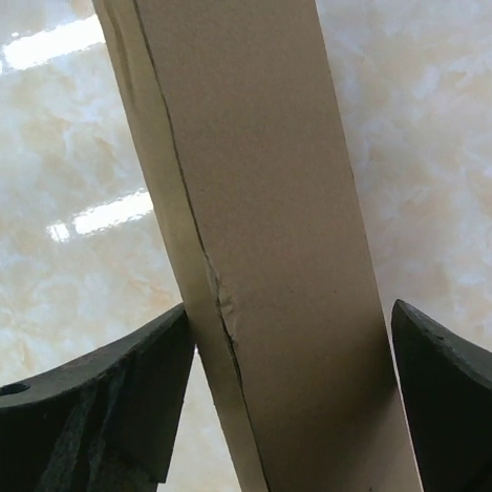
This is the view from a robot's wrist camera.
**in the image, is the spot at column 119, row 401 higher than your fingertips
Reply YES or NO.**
NO

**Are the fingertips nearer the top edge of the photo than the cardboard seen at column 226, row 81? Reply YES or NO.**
NO

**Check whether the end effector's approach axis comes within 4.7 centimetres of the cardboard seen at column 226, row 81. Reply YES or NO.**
NO

